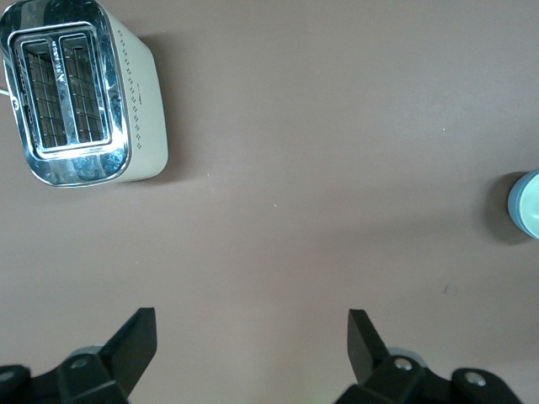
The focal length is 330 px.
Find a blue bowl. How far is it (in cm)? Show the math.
Pixel: (523, 204)
Opposite edges: (523, 177), (523, 231)
Apparent size = 231 - 177 = 54 px
True size ≈ 9.6 cm
Distance = focal length * true size / apparent size = 330 * 9.6 / 54 = 58.7 cm
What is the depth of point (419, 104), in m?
0.600
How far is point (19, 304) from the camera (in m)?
0.668
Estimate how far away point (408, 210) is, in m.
0.625
